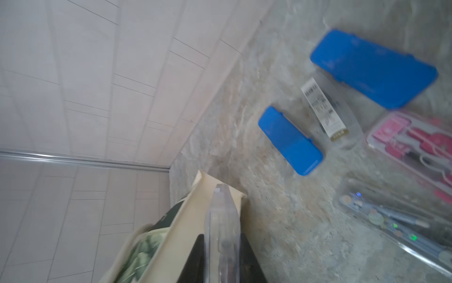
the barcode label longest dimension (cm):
11
